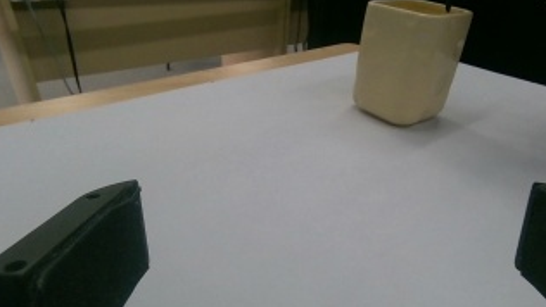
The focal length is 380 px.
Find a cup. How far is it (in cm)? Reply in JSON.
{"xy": [412, 37], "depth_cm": 34.1}
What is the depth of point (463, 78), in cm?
55.0
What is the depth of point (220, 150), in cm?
33.0
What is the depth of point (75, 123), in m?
0.352
